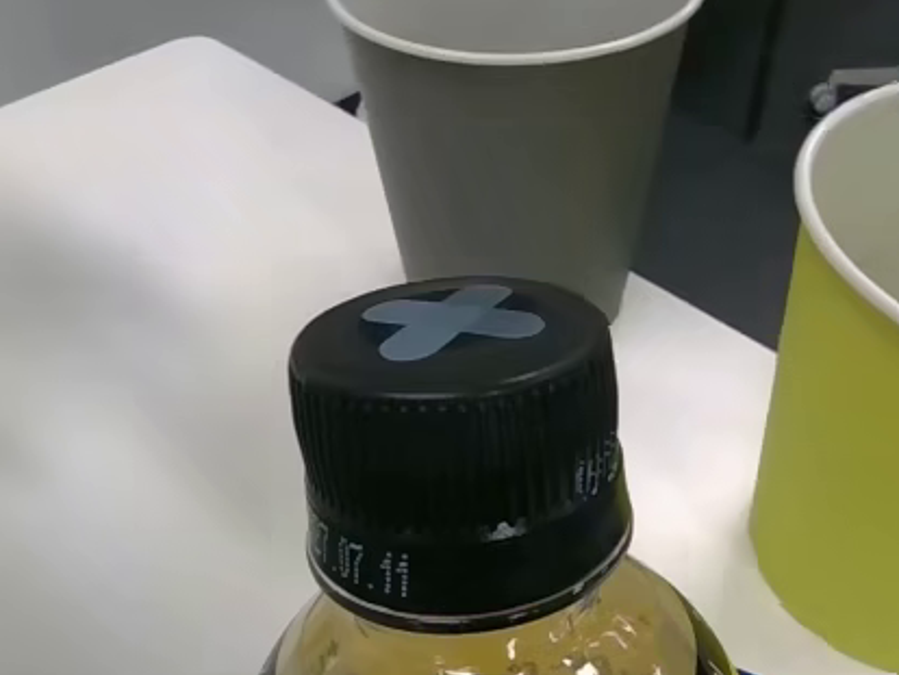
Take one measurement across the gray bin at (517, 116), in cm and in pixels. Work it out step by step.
Actual size ≈ 17.5 cm
Edge pixels: (352, 66), (663, 126)
Size in the image = √((663 − 352)² + (126 − 66)²) = 317 px
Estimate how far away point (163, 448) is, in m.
0.54
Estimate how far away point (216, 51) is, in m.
0.90
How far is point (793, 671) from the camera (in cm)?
43.2
